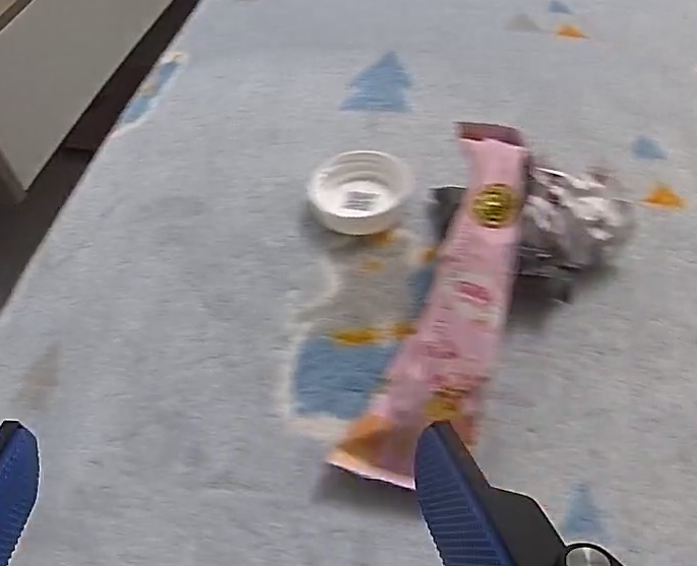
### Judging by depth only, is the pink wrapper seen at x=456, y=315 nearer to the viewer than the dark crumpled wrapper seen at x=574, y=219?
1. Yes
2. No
1

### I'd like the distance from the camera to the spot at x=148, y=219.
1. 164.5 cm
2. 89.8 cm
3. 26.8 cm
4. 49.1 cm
3

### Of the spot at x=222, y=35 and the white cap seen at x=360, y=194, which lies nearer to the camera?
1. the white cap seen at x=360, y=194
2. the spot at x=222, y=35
1

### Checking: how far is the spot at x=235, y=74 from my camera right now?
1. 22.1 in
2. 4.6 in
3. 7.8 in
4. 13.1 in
4

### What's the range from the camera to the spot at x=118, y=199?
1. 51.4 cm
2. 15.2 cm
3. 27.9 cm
3

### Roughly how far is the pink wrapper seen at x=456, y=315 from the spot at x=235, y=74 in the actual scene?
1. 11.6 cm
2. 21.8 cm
2

